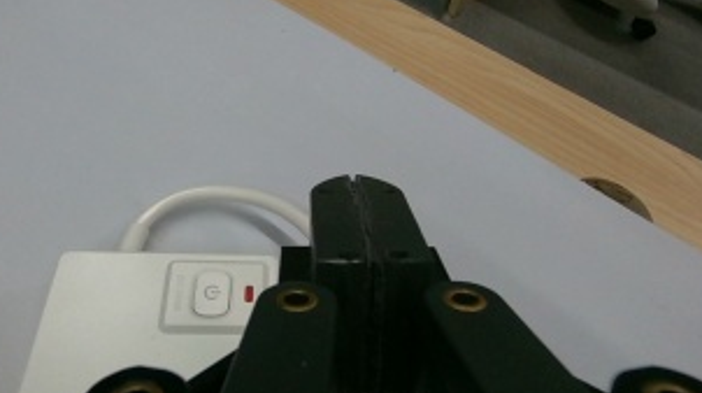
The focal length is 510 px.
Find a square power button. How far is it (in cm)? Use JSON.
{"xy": [215, 289], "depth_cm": 18.9}
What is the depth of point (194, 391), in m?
0.061
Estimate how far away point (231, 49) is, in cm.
31.7
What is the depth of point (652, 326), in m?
0.224
